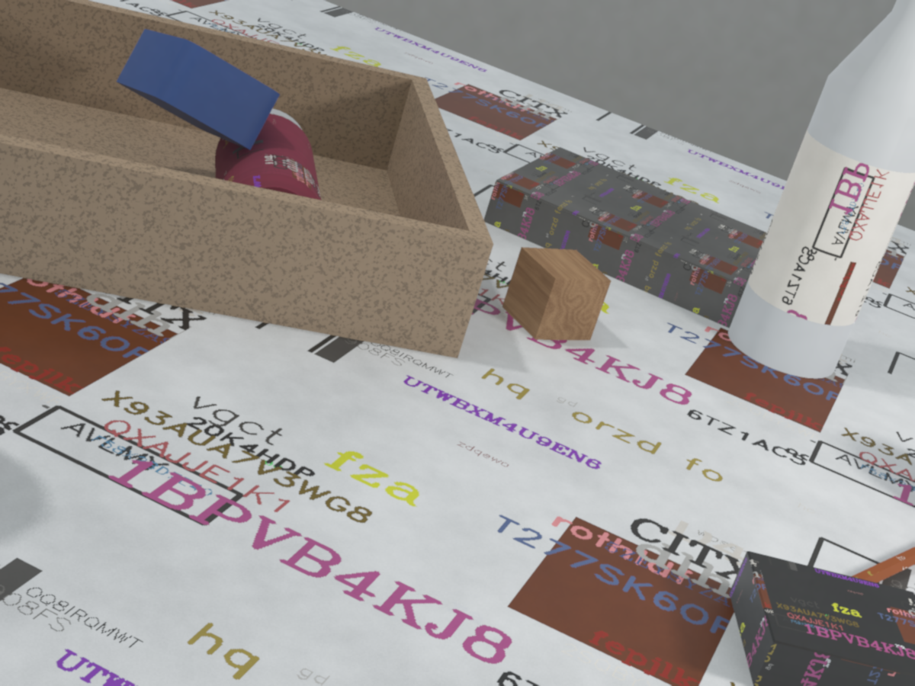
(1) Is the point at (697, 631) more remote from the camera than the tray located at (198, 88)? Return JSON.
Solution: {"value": false}
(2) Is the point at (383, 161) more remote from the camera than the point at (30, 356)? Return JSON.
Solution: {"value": true}
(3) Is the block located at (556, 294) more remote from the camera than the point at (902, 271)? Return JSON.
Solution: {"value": false}
